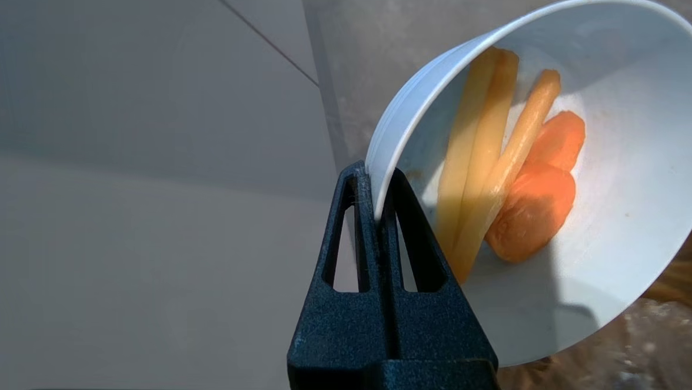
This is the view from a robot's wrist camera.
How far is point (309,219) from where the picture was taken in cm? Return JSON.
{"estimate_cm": 39.7}
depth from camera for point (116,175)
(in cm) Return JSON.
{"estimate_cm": 19.9}
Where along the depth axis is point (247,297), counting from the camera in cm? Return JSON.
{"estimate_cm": 27.7}
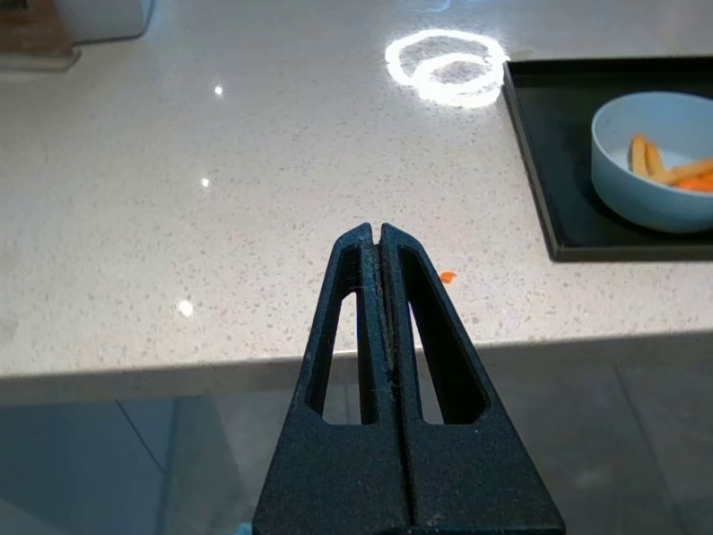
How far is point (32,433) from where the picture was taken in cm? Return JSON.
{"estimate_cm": 58.0}
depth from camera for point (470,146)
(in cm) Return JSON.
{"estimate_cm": 50.3}
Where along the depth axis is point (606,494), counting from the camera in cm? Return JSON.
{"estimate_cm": 110.3}
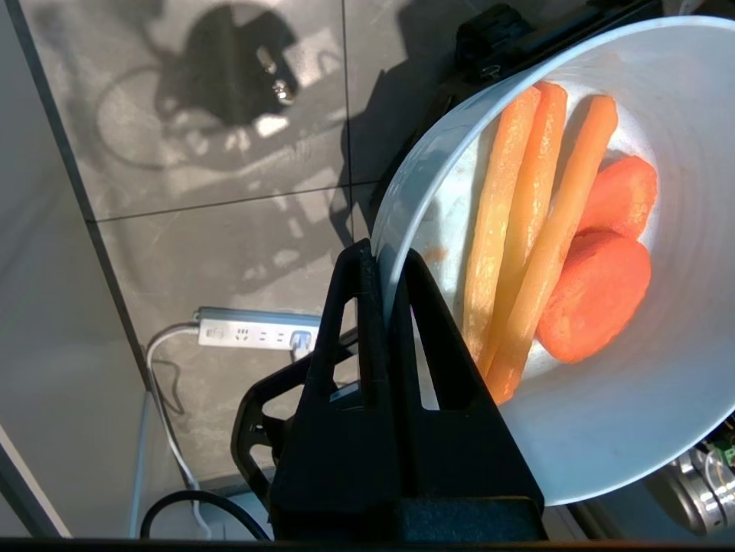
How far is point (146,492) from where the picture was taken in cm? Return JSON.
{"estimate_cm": 65.1}
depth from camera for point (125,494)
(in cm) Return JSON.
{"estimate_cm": 56.6}
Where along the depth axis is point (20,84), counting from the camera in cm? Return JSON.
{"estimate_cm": 45.9}
